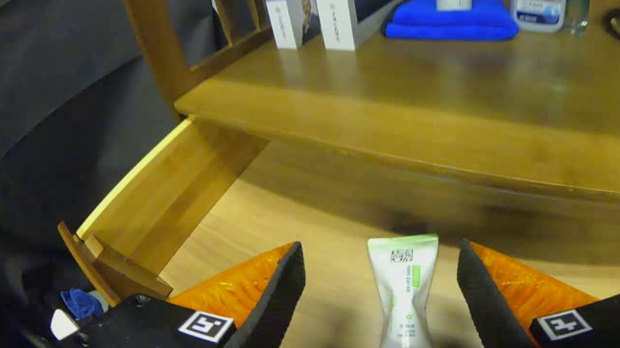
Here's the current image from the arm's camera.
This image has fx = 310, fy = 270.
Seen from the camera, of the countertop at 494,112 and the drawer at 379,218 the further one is the drawer.
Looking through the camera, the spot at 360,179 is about 0.317 m away.
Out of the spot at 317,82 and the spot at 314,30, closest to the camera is the spot at 317,82.
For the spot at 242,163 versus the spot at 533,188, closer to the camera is the spot at 533,188.
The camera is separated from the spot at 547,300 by 0.077 m.
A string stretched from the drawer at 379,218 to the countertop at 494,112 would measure 0.152 m.
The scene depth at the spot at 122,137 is 0.772 m.
